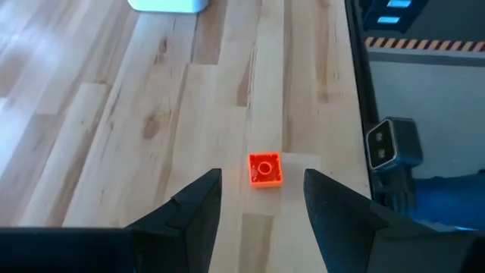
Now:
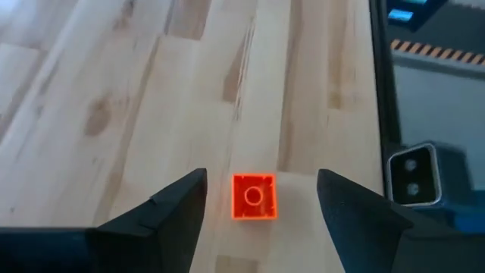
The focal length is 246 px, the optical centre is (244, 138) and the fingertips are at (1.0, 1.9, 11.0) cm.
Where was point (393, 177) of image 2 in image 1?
[370, 148]
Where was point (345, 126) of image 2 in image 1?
[333, 115]
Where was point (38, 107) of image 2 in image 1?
[111, 123]
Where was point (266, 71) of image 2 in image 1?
[268, 81]
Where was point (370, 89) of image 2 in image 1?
[351, 86]
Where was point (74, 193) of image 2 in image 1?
[140, 180]
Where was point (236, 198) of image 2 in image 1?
[252, 170]
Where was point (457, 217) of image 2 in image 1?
[413, 168]
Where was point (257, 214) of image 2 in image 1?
[268, 180]
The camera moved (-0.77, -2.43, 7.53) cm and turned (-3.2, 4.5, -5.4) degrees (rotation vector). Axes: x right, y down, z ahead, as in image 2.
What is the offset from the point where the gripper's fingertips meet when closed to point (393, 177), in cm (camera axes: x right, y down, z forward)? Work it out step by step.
In image 1: (370, 148)
Lens distortion: small
Corrected for the turn = (370, 148) rotated by (3.2, -4.5, 5.4) degrees = (346, 145)
Parallax in x = 346 − 393 = -47 px
Pixels from centre = 346 − 244 = 102 px
Depth = (focal length × move right − pixels from centre × move ahead) ÷ parallax = (246 × (-0.77) − 102 × 7.53) ÷ (-47) = (-189.42 − 768.06) ÷ (-47) = -957.48 ÷ (-47) = 20.4 cm
Right of the camera ≈ 12.5 cm
Down from the camera ≈ 3.3 cm
From the fingertips = (right, down, depth) − fingertips = (12.5, 3.3, 20.4) − (1.0, 1.9, 11.0) = (11.5, 1.4, 9.4) cm
Between the fingers? no
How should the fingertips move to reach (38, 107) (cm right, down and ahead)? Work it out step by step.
In image 1: (111, 123)
Lens distortion: small
Corrected for the turn = (111, 123) rotated by (3.2, -4.5, 5.4) degrees = (87, 94)
Parallax in x = 87 − 38 = 49 px
Pixels from centre = 87 − 244 = -157 px
Depth = (focal length × move right − pixels from centre × move ahead) ÷ parallax = (246 × (-0.77) − (-157) × 7.53) ÷ 49 = (-189.42 − (-1182.21)) ÷ 49 = 992.79 ÷ 49 = 20.3 cm
Right of the camera ≈ -17.3 cm
Down from the camera ≈ -2.6 cm
From the fingertips = (right, down, depth) − fingertips = (-17.3, -2.6, 20.3) − (1.0, 1.9, 11.0) = (-18.3, -4.5, 9.3) cm
Between the fingers? no
